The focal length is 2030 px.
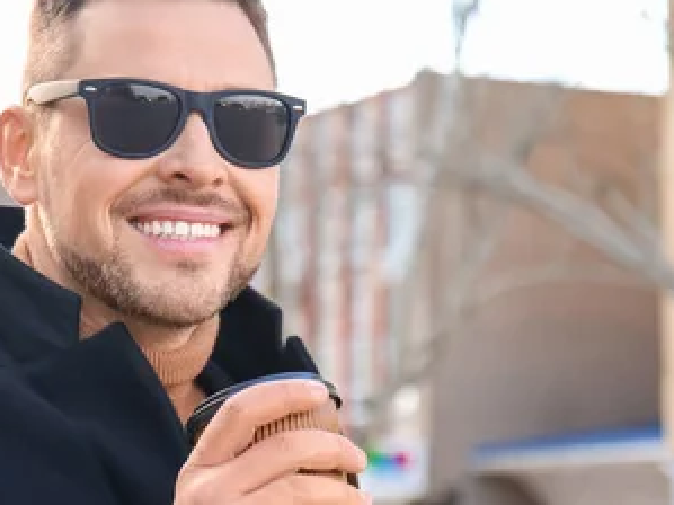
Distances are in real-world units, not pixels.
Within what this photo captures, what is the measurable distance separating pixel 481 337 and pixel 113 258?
129 ft

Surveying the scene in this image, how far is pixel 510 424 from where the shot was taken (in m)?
41.1

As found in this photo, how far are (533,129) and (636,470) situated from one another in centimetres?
2014

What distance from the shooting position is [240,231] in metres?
1.76

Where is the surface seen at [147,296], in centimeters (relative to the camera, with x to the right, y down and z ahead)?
(-16, 4, 174)

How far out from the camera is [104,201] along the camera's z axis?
5.66ft

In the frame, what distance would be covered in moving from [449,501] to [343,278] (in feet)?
17.0

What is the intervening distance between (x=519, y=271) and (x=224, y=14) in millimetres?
38639

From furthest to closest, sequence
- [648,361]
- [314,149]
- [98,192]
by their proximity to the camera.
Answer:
1. [648,361]
2. [314,149]
3. [98,192]

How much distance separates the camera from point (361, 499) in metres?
1.47

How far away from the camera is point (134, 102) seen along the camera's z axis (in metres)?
1.70

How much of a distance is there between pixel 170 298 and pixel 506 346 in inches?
1565

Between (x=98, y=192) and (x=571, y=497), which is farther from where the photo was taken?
(x=571, y=497)

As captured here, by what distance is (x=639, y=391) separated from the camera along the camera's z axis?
42.9 m

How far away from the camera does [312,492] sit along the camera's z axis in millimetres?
1409

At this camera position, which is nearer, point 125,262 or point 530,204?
point 125,262

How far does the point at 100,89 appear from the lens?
1704mm

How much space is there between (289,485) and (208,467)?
60 mm

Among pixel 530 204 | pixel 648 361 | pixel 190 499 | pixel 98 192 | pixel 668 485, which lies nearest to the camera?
pixel 190 499

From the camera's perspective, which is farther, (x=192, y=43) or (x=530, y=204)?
(x=530, y=204)

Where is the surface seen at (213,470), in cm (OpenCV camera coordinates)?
(-9, 15, 141)

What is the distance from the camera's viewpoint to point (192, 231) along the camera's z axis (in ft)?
5.68

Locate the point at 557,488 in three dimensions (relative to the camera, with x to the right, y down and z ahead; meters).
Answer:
(4.26, 4.55, 39.24)
